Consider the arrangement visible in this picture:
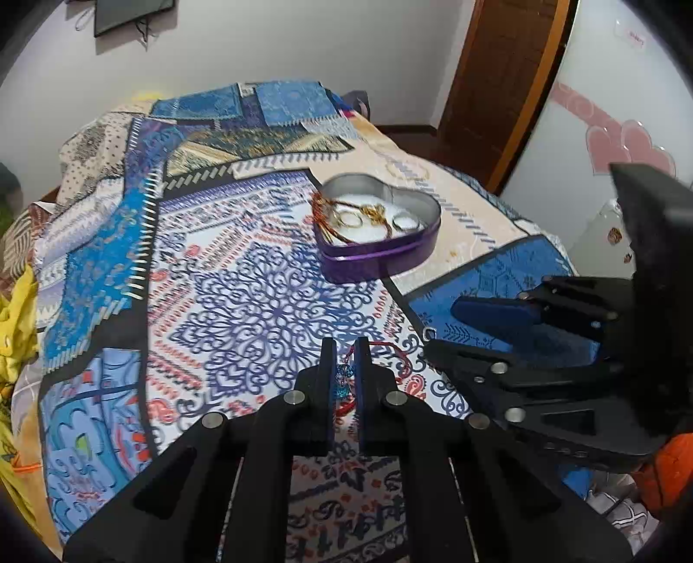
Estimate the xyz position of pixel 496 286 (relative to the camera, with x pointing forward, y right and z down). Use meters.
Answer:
(0.182, 0.114, 0.005)

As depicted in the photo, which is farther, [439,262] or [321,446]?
[439,262]

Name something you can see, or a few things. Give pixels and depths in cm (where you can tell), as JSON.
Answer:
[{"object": "red cord bracelet", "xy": [390, 351]}, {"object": "patterned bedspread", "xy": [243, 303], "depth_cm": 17.1}, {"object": "blue bead", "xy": [341, 381]}]

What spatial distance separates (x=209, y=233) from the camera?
0.211 m

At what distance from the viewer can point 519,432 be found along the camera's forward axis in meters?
0.073

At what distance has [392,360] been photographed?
153 millimetres

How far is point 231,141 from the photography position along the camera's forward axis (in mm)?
283

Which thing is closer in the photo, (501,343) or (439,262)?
(501,343)

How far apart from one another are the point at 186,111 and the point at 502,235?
74.3 cm

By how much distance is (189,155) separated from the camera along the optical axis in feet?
0.837

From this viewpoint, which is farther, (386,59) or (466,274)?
(386,59)

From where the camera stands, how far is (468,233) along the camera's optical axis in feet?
0.716

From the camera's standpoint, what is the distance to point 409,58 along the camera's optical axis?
1323mm

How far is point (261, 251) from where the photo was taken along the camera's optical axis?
20.4cm

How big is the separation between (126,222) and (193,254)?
3.83 inches

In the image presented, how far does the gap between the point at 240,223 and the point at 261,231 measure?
0.077 ft

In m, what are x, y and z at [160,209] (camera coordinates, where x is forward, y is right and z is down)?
(0.215, -0.189, -0.070)

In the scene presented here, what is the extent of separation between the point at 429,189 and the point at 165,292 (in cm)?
26.6
